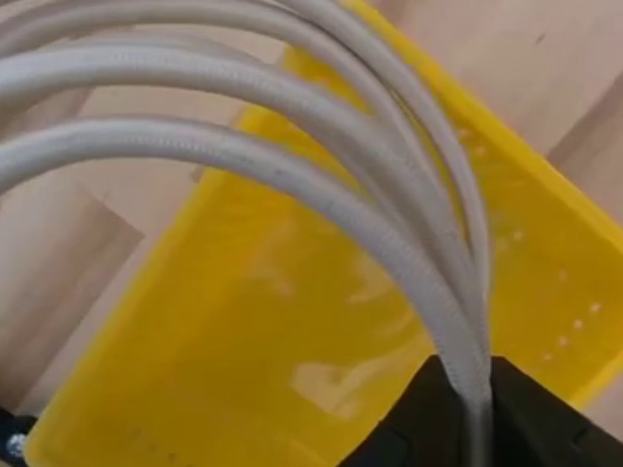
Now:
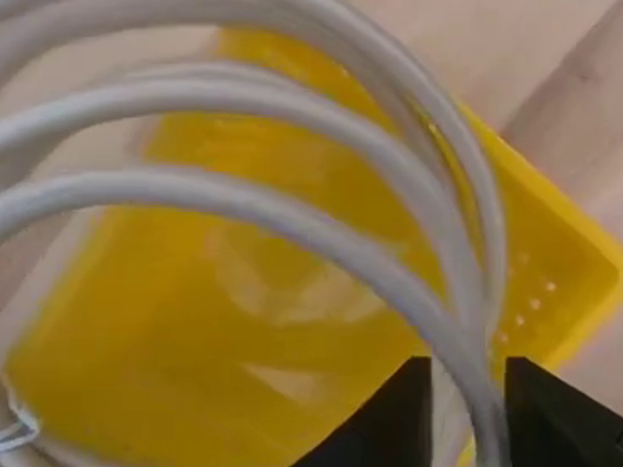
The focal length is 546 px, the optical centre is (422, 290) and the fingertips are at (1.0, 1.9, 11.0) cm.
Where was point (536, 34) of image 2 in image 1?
[585, 60]
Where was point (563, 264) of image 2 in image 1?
[607, 285]
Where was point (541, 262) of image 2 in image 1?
[583, 282]
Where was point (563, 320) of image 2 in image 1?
[607, 340]
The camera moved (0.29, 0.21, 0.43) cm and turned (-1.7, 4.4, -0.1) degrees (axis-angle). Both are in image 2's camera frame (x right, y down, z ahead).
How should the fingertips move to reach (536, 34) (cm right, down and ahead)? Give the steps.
In image 1: (585, 60)
Lens distortion: small
Corrected for the turn = (585, 60) rotated by (1.7, -4.4, 0.1) degrees = (542, 46)
Parallax in y = 46 - 34 = 12 px
Pixels from centre = 46 - 290 = -244 px
Depth = (focal length * move down - pixels from centre * move ahead) / parallax = (546 * 0.21 - (-244) * 0.43) / 12 = (114.66 - (-104.92)) / 12 = 219.58 / 12 = 18.3 cm
Right of the camera = (x - centre x) * depth / focal length = (536 - 422) * 18.3 / 546 = 3.8 cm
Down from the camera = (y - centre y) * depth / focal length = (34 - 290) * 18.3 / 546 = -8.6 cm
From the fingertips = (right, down, depth) - fingertips = (3.8, -8.6, 18.3) - (1.0, 1.9, 11.0) = (2.8, -10.5, 7.3) cm
Between the fingers? no
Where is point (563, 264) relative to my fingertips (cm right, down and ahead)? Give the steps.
In image 1: (607, 285)
Lens distortion: small
Corrected for the turn = (607, 285) rotated by (1.7, -4.4, 0.1) degrees = (561, 269)
Parallax in y = 269 - 264 = 5 px, too small to triangulate
Estimated depth ~ 15.1 cm
Right of the camera = (x - centre x) * depth / focal length = (563 - 422) * 15.1 / 546 = 3.9 cm
Down from the camera = (y - centre y) * depth / focal length = (264 - 290) * 15.1 / 546 = -0.7 cm
From the fingertips = (right, down, depth) - fingertips = (3.9, -0.7, 15.1) - (1.0, 1.9, 11.0) = (2.9, -2.6, 4.1) cm
Between the fingers? no
